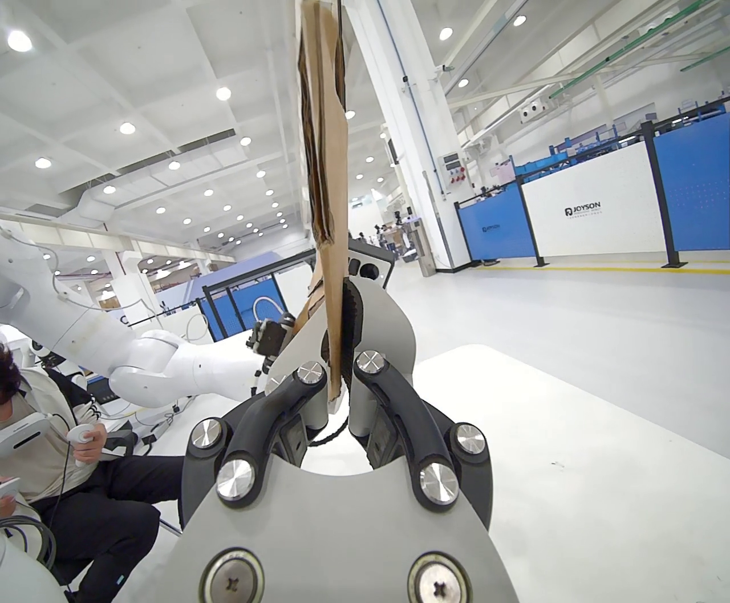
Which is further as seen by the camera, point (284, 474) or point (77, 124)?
point (77, 124)

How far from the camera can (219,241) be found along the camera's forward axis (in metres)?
6.207

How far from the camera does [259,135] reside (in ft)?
16.017

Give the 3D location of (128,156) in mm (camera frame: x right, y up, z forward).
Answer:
(-3359, 2154, 4203)

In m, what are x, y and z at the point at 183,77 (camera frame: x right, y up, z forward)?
(-2.120, 2.857, 3.513)

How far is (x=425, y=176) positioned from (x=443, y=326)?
1.940m

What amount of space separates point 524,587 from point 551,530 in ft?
0.202

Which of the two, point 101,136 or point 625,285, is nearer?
point 625,285

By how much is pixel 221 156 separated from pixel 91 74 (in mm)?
2094

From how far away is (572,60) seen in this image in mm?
3632

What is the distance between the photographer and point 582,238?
243.1 centimetres

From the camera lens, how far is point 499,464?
343 millimetres

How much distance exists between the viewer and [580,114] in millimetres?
3703

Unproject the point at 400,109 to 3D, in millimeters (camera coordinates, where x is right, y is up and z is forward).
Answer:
(635, 2171, 3152)

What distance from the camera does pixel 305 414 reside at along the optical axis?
83mm

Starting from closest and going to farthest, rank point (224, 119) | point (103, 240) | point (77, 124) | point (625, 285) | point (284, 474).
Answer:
point (284, 474) < point (625, 285) < point (77, 124) < point (224, 119) < point (103, 240)

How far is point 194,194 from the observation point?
18.151 feet

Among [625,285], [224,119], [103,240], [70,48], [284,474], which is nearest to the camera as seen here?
[284,474]

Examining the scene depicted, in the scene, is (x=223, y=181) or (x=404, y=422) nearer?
(x=404, y=422)

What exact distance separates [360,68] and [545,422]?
4.897 meters

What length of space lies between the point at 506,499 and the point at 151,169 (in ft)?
19.564

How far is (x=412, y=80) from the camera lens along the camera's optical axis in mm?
3106

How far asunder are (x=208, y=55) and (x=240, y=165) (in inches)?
77.31
